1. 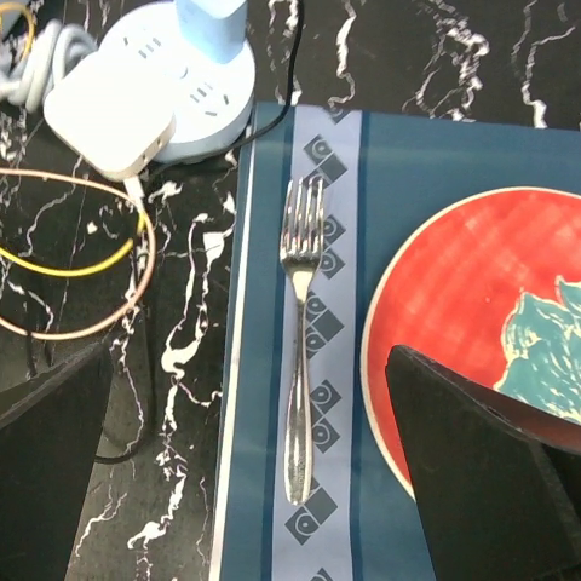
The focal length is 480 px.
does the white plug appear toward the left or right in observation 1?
Left.

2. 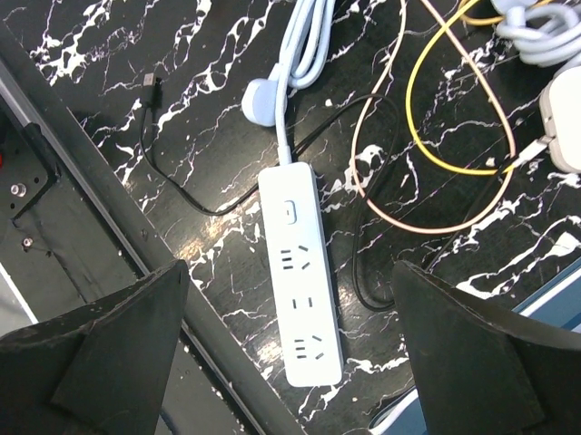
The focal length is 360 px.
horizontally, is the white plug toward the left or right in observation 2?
Right.

